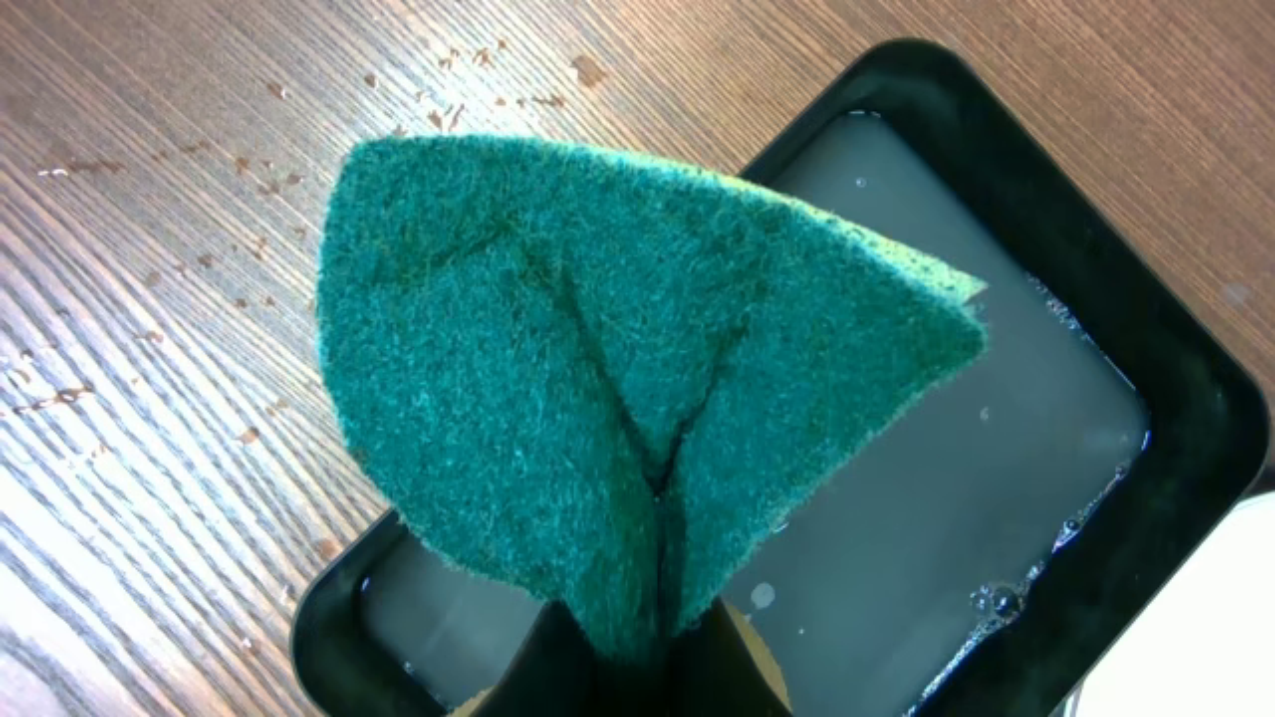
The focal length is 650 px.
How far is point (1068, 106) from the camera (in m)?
0.250
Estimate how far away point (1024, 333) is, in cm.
23.9
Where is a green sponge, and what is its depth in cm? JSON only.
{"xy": [626, 341], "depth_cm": 7.6}
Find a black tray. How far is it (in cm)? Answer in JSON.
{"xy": [909, 82], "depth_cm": 21.2}
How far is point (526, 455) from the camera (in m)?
0.077
